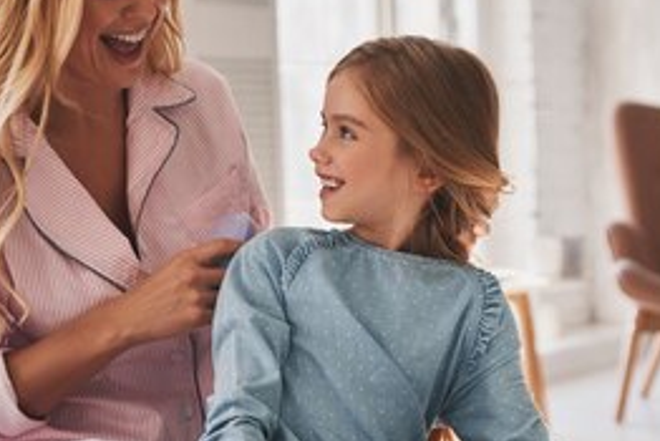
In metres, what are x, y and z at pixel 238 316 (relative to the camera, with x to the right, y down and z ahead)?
(-0.09, 0.10, 1.76)

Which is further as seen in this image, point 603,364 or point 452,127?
point 603,364

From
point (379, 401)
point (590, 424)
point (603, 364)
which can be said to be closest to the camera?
point (379, 401)

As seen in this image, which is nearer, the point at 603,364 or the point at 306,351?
the point at 306,351

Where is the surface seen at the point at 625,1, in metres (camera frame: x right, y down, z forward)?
(1.11, -0.82, 6.37)

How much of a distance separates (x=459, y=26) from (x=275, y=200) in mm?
1983

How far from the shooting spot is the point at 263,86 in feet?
14.1

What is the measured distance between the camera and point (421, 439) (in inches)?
70.5

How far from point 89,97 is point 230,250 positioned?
32 centimetres

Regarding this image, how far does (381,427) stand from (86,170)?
1.74 feet

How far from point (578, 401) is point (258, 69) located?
1703 mm

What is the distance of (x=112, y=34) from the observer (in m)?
1.96

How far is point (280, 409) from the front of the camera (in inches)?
69.1

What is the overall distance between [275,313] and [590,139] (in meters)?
4.83

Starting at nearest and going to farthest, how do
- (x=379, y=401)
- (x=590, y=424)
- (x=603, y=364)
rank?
1. (x=379, y=401)
2. (x=590, y=424)
3. (x=603, y=364)

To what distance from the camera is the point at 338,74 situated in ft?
6.03

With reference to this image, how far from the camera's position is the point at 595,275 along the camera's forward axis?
6.54 metres

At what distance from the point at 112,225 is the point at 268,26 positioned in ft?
7.94

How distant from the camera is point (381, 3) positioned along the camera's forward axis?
18.3 ft

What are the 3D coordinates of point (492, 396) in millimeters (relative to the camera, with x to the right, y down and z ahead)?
(173, 187, 1794)

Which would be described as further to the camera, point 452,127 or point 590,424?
point 590,424

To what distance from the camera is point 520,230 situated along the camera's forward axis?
6274 millimetres

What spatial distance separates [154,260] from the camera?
2.03 metres
